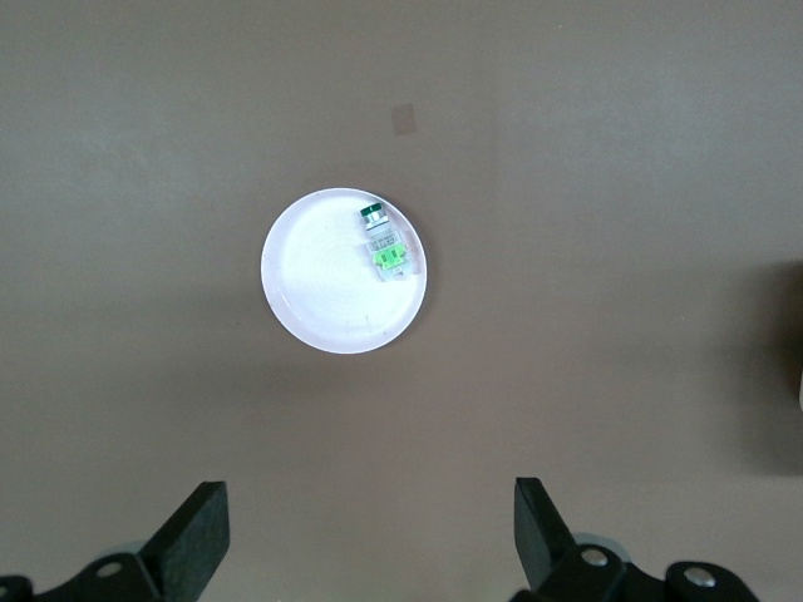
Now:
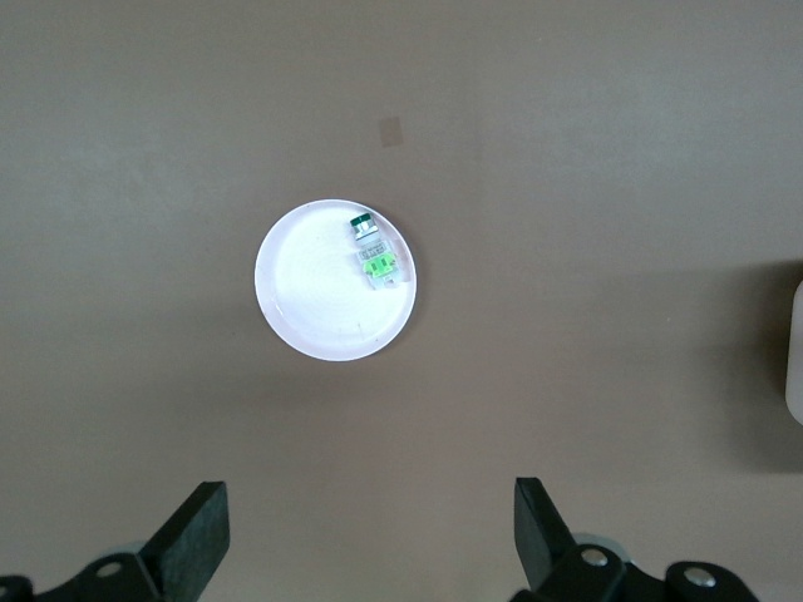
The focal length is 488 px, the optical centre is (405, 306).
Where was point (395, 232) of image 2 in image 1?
[406, 223]
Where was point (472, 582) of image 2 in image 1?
[475, 579]
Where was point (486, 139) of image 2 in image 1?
[501, 129]
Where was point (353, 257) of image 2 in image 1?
[362, 248]
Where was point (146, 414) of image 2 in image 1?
[147, 404]
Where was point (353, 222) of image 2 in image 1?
[363, 212]
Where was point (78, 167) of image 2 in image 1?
[80, 149]
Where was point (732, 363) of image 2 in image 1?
[746, 363]
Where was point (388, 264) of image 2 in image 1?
[398, 255]
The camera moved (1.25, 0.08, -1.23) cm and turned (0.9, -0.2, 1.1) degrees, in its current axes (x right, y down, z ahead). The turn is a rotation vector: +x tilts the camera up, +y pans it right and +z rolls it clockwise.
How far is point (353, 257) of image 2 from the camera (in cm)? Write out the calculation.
Match in image 1: (362, 248)
Lens distortion: small
Without the rotation = (362, 248) rotated by (-0.9, 0.2, -1.1) degrees = (363, 257)
Disparity in x = 363 − 353 = 10 px
Pixels from centre = 363 − 405 = -42 px
Depth = (focal length × move right − pixels from centre × move ahead) / disparity = (488 × 1.25 − (-42) × (-1.23)) / 10 = (610 − 51.66) / 10 = 558.34 / 10 = 55.8 cm
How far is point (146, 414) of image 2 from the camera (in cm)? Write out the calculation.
Match in image 1: (147, 404)
Lens distortion: small
Without the rotation = (147, 404) rotated by (-0.9, 0.2, -1.1) degrees = (150, 417)
Disparity in x = 150 − 146 = 4 px, too small to triangulate
Depth ≈ 61.4 cm
